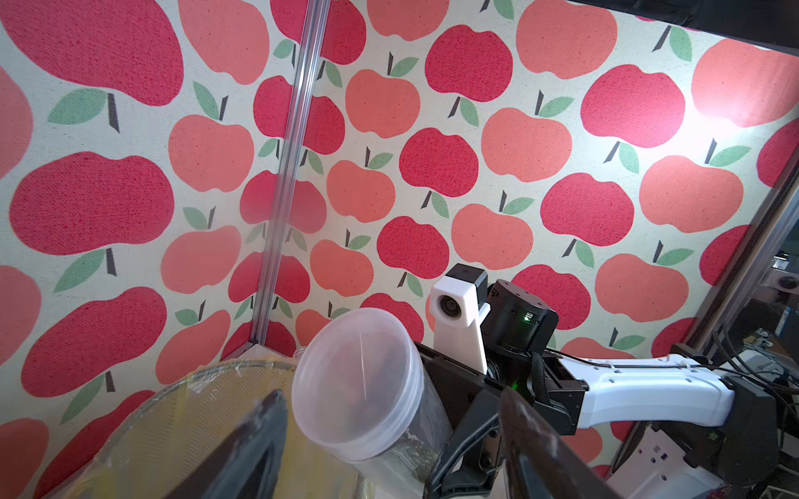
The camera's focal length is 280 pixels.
**Question:** Is the yellow bag at (207, 388) less or more of a hazard to an arm working on the right side of the view than to one on the left?
(a) more
(b) less
**Answer:** b

**Question:** If air were blown at the yellow bag at (207, 388) from the photo's middle outward, which way would the yellow bag at (207, 388) be pushed, right or left?
(a) left
(b) right
**Answer:** a

